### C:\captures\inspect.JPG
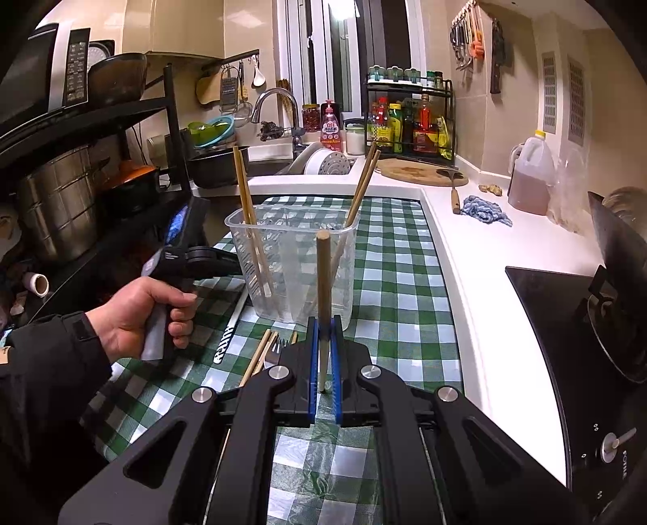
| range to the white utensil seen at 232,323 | 342 millimetres |
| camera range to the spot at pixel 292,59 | 1033 millimetres |
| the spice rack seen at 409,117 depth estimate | 935 millimetres |
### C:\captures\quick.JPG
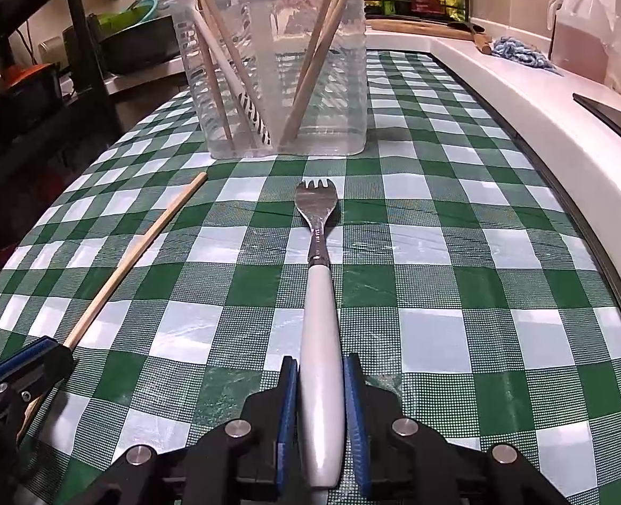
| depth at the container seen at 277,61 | 213 millimetres |
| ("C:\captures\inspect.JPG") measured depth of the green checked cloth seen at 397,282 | 401 millimetres |
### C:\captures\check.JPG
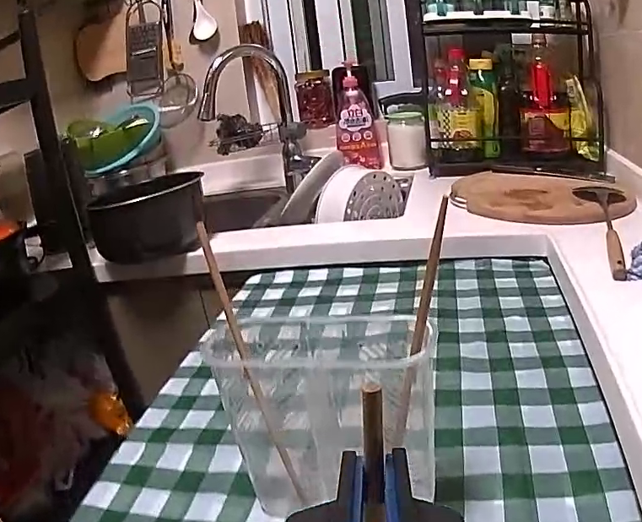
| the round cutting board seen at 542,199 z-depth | 826 millimetres |
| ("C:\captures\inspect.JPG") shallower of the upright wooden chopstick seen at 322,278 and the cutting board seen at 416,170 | The upright wooden chopstick |
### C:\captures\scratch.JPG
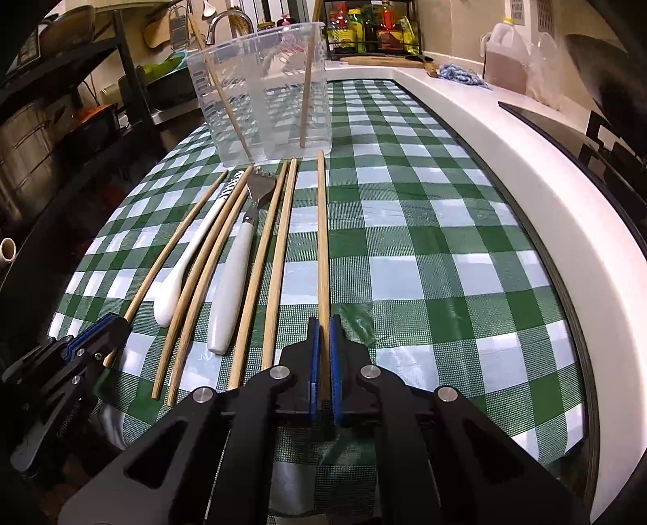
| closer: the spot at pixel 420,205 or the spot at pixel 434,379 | The spot at pixel 434,379 |
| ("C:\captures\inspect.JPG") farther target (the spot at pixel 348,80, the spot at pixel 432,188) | The spot at pixel 348,80 |
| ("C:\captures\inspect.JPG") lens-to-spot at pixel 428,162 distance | 877 millimetres |
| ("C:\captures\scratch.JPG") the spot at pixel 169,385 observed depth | 109 millimetres |
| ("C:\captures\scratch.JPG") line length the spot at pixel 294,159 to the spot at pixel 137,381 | 247 millimetres |
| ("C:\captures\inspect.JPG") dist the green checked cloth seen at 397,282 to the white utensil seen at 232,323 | 268 millimetres |
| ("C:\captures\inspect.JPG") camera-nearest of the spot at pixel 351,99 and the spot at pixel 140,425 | The spot at pixel 140,425 |
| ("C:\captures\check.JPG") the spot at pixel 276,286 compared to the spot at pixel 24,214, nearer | The spot at pixel 276,286 |
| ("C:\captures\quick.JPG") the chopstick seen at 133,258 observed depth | 190 millimetres |
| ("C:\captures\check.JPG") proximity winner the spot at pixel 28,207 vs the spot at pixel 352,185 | The spot at pixel 352,185 |
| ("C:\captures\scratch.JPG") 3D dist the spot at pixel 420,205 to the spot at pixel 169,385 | 216 millimetres |
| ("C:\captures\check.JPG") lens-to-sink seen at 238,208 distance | 1196 millimetres |
